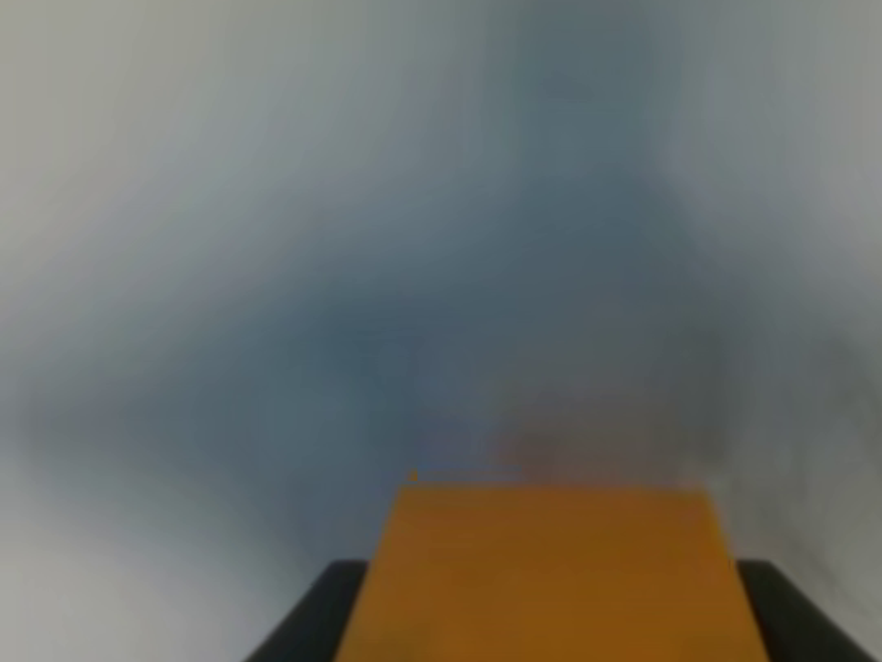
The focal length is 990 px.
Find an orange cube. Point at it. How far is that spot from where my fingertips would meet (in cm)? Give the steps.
Where the fingertips would meet: at (557, 597), depth: about 12.4 cm
Orange cube: at (524, 612), depth: about 10.1 cm
Ahead = object depth - fingertip depth = 10.1 - 12.4 = -2.3 cm
Right of the fingertips: about -0.4 cm
Down from the fingertips: about -0.4 cm
Straight-line distance = sqrt(ahead^2 + right^2 + down^2) = sqrt((-2.3)^2 + (-0.4)^2 + (-0.4)^2) = 2.4 cm
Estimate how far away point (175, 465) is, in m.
0.147
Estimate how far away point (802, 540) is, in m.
0.148
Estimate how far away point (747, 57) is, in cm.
12.4
